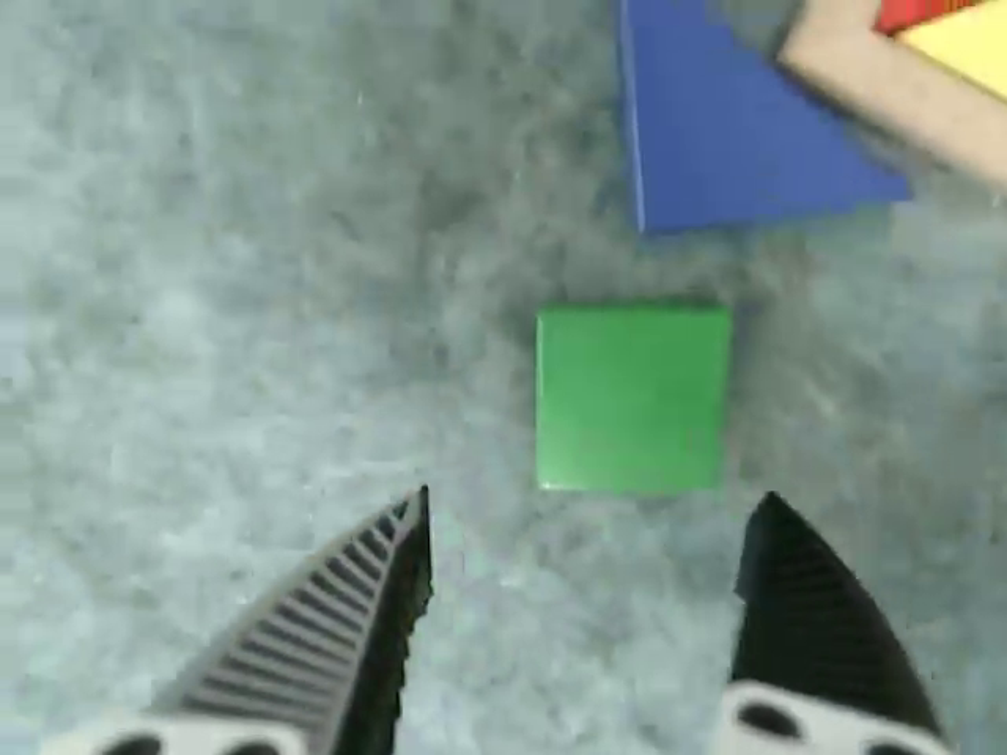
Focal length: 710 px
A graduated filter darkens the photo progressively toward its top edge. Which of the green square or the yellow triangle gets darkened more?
The yellow triangle

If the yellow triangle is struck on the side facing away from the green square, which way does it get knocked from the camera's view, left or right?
Left

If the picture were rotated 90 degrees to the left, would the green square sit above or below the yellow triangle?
Below

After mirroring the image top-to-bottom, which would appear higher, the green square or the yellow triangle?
The green square

